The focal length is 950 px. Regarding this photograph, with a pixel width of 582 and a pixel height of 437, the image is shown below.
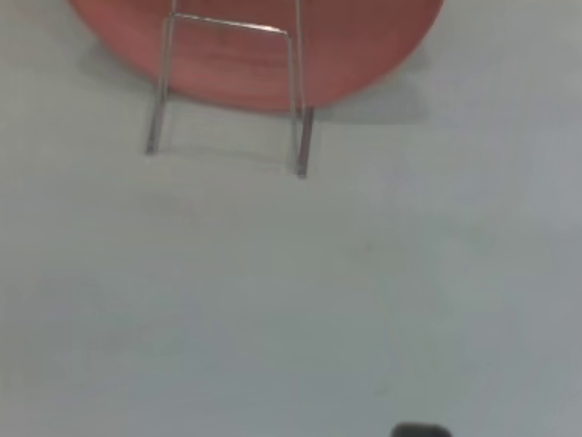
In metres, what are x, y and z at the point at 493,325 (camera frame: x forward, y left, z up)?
(0.476, -0.101, -0.054)

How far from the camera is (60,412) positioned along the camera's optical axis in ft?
1.422

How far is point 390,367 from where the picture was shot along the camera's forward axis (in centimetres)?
45.9

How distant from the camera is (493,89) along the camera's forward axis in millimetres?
562

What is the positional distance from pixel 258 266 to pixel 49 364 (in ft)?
0.376

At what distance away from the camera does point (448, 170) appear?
1.730ft

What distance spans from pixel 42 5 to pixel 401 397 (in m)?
0.318

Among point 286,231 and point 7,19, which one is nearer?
point 286,231

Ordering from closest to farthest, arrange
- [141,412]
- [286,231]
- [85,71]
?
[141,412]
[286,231]
[85,71]

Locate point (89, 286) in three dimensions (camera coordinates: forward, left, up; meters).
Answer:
(0.471, 0.101, -0.034)

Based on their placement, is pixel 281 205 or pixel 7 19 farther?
pixel 7 19

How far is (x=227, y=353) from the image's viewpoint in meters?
0.456

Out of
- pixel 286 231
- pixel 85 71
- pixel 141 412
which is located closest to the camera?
pixel 141 412

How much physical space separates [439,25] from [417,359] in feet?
0.742

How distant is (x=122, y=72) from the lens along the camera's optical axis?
54.9 cm

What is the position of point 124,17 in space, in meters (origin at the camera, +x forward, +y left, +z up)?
(0.523, 0.091, 0.110)

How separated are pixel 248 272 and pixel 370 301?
0.208ft

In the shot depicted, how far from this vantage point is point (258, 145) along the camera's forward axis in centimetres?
52.7

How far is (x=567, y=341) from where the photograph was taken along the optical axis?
47.4cm

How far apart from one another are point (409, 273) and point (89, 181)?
0.578ft

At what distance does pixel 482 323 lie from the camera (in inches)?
18.75

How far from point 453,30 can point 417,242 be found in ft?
0.513
